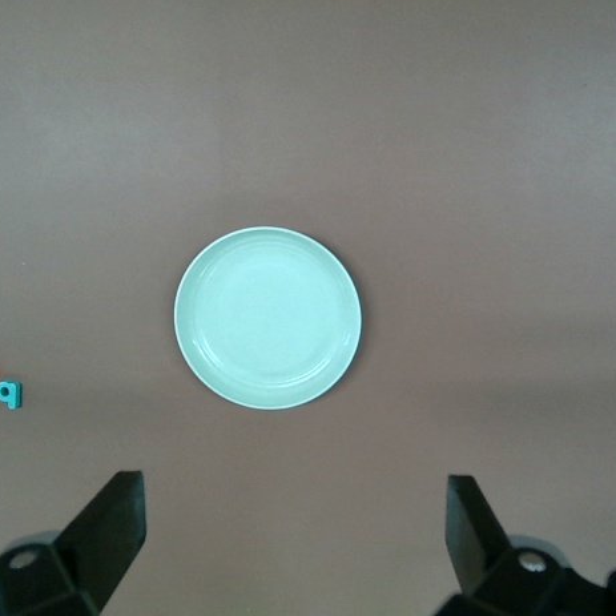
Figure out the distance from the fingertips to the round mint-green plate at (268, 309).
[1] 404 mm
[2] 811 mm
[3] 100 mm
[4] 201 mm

[1]

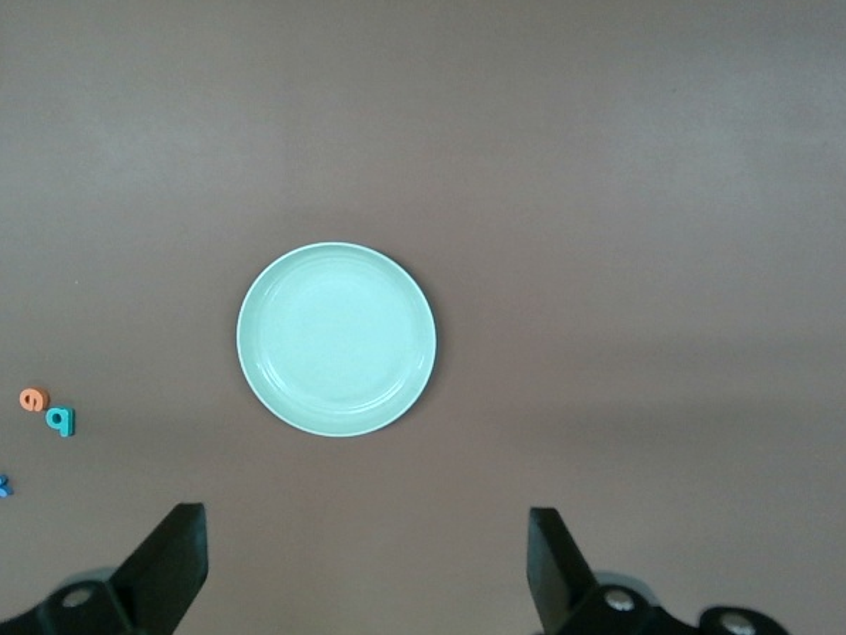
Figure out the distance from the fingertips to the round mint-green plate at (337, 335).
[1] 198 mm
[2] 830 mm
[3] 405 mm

[3]

